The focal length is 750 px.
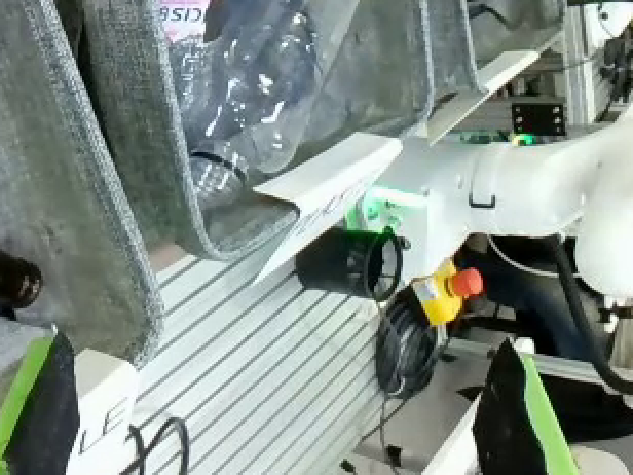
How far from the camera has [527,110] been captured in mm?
1735

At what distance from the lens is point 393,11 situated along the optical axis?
0.596m

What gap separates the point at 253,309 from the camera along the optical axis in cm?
74.7

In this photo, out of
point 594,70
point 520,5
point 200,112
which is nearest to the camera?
point 200,112

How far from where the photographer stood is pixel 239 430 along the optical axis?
29.35 inches

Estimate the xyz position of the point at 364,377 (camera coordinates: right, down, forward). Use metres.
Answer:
(0.065, 0.180, 0.953)

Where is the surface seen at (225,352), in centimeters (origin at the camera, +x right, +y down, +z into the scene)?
(-8.7, 11.2, 71.6)

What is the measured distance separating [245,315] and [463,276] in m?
0.361

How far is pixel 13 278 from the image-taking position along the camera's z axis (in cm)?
37.1

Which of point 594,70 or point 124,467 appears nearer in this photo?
point 124,467

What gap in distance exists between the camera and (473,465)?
1.045m

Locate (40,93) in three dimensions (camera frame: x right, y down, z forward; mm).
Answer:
(-130, -68, 332)

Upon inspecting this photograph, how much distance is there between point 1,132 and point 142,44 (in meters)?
0.088

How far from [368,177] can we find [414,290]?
430 millimetres

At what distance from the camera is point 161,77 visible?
37.8 cm

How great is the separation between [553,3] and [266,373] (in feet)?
1.738

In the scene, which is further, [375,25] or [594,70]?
[594,70]

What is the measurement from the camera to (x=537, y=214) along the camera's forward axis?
0.827 meters

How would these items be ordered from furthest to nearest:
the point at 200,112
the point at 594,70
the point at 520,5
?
the point at 594,70, the point at 520,5, the point at 200,112

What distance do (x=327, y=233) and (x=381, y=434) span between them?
0.354m

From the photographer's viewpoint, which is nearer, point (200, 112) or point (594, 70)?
point (200, 112)

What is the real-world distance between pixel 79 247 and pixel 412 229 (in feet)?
1.816

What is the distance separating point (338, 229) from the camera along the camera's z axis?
810 millimetres
